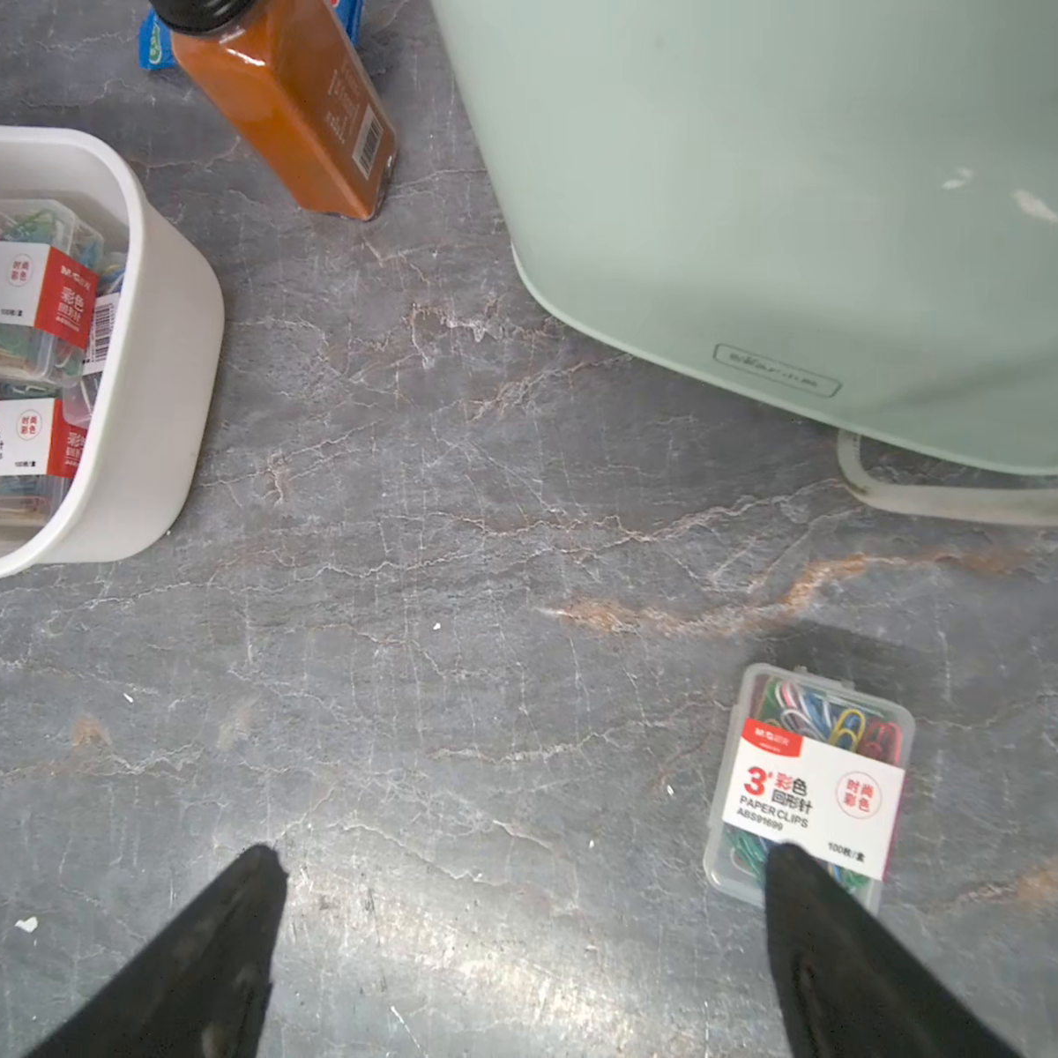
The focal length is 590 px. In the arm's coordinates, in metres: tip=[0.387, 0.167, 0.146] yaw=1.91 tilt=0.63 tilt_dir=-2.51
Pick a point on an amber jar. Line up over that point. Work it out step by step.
Amber jar: pixel (268, 56)
Spot straight below the gripper: (600, 720)
Offset right in the picture ~ -0.098 m
Offset up in the picture ~ 0.203 m
Picture right, in the arm's axes = (cos(yaw), sin(yaw)) = (cos(1.91), sin(1.91)) = (-0.333, 0.943)
Picture up, in the arm's axes = (-sin(yaw), cos(yaw)) = (-0.943, -0.333)
Move = offset right * picture right + offset up * picture up = -0.098 * (-0.333, 0.943) + 0.203 * (-0.943, -0.333) = (-0.159, -0.160) m
Target = tip + move = (0.387, 0.167) + (-0.159, -0.160) = (0.228, 0.007) m
Length of the move = sqrt((-0.159)**2 + (-0.160)**2) = 0.226 m
Already lined up (within 0.02 m)? 0.226 >= 0.02, so no
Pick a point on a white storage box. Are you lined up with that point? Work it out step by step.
White storage box: pixel (121, 504)
Spot straight below the gripper: (600, 720)
Offset right in the picture ~ -0.180 m
Offset up in the picture ~ 0.075 m
Picture right, in the arm's axes = (cos(yaw), sin(yaw)) = (cos(1.91), sin(1.91)) = (-0.333, 0.943)
Picture up, in the arm's axes = (-sin(yaw), cos(yaw)) = (-0.943, -0.333)
Move = offset right * picture right + offset up * picture up = -0.180 * (-0.333, 0.943) + 0.075 * (-0.943, -0.333) = (-0.011, -0.195) m
Target = tip + move = (0.387, 0.167) + (-0.011, -0.195) = (0.376, -0.028) m
Length of the move = sqrt((-0.011)**2 + (-0.195)**2) = 0.195 m
Lined up (within 0.02 m)? 0.195 >= 0.02, so no
